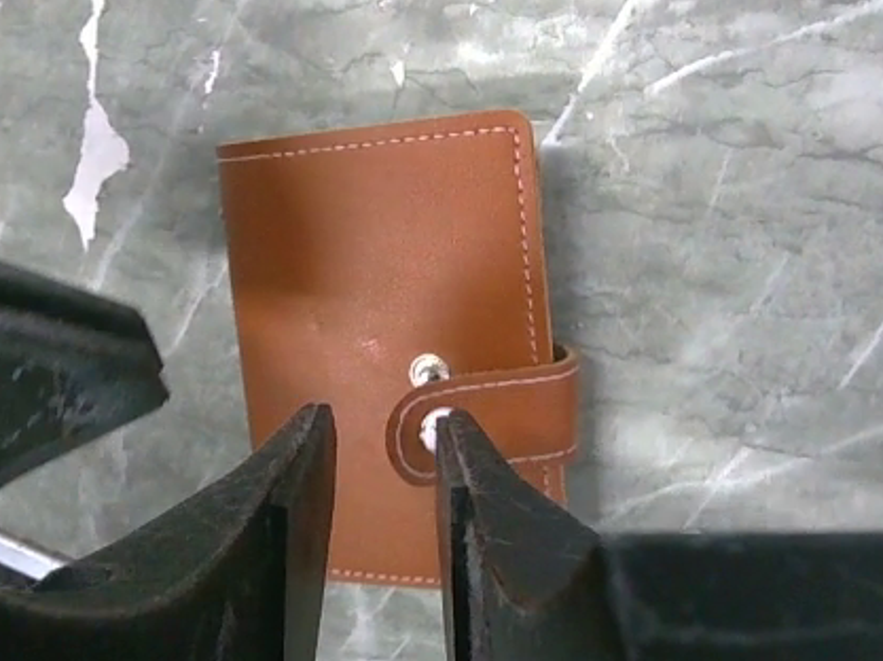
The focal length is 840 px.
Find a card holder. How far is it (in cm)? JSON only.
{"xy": [384, 244], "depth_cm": 17.2}
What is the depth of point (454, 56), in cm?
17.9
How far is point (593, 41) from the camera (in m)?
0.168
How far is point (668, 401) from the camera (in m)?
0.181
